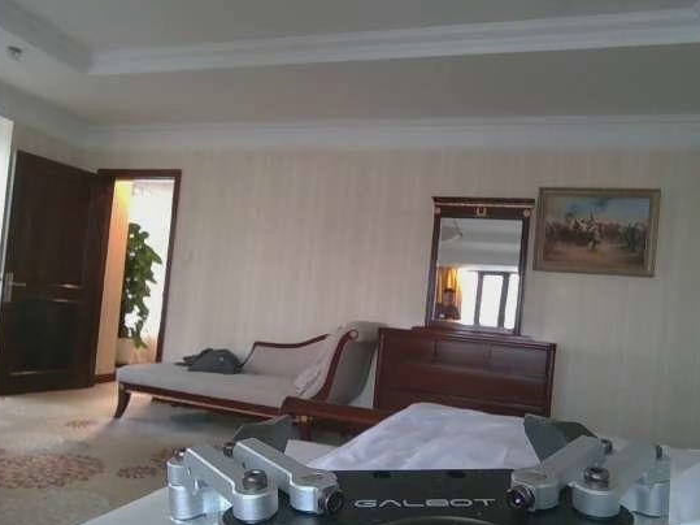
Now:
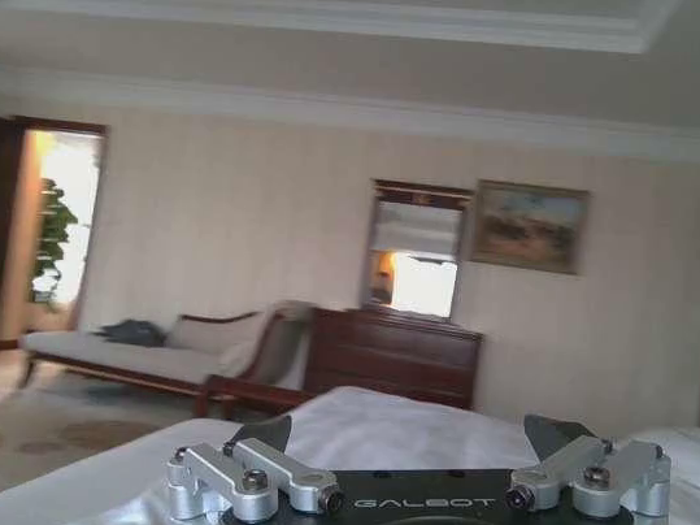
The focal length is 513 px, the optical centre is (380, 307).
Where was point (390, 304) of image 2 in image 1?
[458, 319]
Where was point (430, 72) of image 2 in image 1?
[482, 86]
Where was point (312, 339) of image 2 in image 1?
[381, 358]
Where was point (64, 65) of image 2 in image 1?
[141, 119]
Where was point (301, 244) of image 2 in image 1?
[366, 266]
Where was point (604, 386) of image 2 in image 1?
[692, 392]
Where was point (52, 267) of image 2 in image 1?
[140, 304]
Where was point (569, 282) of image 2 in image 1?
[645, 285]
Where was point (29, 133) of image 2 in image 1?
[115, 183]
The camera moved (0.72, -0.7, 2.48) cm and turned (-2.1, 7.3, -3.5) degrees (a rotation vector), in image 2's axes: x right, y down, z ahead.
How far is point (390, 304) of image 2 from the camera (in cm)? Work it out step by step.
Same point in image 1: (458, 319)
Lens distortion: small
Without the rotation = (458, 319) rotated by (2.1, -7.3, 3.5) degrees = (392, 303)
Parallax in x = 392 - 390 = 2 px, too small to triangulate
Depth by eye ~ 364.7 cm
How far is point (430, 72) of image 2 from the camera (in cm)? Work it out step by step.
Same point in image 1: (482, 86)
Lens distortion: small
Without the rotation = (482, 86) rotated by (2.1, -7.3, 3.5) degrees = (430, 72)
Parallax in x = 430 - 430 = 0 px, too small to triangulate
Depth by eye ~ 313.1 cm
